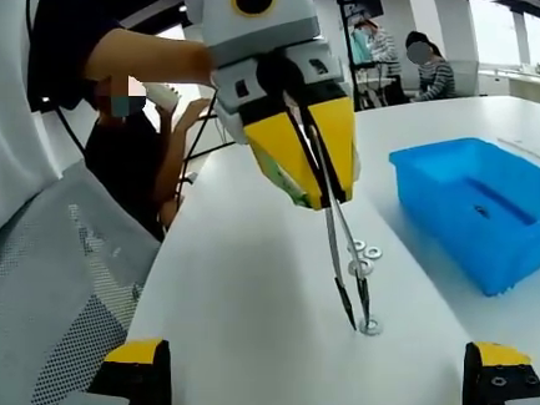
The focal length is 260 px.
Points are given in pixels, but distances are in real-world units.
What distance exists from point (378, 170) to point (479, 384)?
1.050 feet

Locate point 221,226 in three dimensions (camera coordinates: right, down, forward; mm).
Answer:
(-62, 29, 327)

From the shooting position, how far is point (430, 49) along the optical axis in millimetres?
1521

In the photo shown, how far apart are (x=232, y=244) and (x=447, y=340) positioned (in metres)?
0.22

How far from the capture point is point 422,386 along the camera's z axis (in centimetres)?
9.3

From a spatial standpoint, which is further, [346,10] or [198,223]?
[346,10]

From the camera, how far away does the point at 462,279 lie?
142 millimetres

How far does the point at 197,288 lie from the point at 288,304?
9.5cm

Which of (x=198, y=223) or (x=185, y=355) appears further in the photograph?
(x=198, y=223)

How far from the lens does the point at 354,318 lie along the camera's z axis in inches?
5.92

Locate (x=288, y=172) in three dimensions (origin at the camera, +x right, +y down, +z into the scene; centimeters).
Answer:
(0.7, -1.1, 9.7)

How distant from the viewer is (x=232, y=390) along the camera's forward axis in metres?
0.13

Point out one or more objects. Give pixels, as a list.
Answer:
- tweezers (332,237)

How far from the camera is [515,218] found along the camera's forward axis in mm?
163

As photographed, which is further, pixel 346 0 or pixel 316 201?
pixel 346 0

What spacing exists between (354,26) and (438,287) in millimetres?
2089

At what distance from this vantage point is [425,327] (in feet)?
0.41

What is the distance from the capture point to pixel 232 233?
0.30m
